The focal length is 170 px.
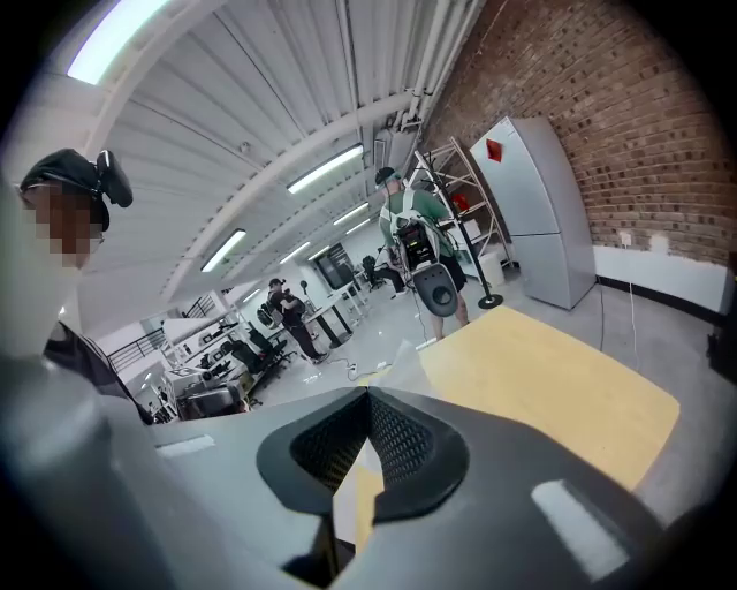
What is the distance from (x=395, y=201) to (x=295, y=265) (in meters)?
4.696

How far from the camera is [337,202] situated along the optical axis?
4.366 m

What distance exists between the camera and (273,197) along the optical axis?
2.576 meters

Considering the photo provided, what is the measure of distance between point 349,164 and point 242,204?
2139mm

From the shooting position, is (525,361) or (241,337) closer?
(525,361)

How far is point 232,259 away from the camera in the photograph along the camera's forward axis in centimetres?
353.3

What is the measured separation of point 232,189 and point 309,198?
1884 mm

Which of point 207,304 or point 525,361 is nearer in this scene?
point 525,361

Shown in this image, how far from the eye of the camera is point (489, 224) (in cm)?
215.9

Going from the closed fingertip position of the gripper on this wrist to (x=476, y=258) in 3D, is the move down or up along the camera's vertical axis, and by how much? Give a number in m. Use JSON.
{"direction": "up", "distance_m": 0.506}

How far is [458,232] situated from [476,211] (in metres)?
0.547

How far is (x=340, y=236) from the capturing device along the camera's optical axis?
4988mm

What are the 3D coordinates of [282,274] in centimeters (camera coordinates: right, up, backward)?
(-270.0, 82.5, -508.4)

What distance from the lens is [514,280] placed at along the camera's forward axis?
72.27 inches

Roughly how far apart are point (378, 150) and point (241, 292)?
522.4 centimetres

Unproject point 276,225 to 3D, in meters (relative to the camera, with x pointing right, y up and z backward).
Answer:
(-2.168, 1.787, -3.632)

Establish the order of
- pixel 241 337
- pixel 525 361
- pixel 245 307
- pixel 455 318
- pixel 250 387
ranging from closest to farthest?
pixel 525 361
pixel 455 318
pixel 250 387
pixel 241 337
pixel 245 307

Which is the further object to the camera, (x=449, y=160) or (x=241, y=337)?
(x=241, y=337)

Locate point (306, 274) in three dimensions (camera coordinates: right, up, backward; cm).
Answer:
(-194.3, 82.4, -522.7)

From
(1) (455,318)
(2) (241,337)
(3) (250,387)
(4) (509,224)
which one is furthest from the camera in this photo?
(2) (241,337)

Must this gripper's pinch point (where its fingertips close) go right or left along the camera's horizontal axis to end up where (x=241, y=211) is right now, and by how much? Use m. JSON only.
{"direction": "left", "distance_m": 1.913}

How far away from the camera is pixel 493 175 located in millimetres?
1052

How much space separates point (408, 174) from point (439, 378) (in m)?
4.756

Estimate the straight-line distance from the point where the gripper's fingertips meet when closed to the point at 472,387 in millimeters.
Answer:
394

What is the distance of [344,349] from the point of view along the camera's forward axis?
2927mm

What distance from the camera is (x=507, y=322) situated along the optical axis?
1.535 feet

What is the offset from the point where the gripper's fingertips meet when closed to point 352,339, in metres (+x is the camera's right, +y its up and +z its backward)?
(-0.293, -0.650, -3.055)
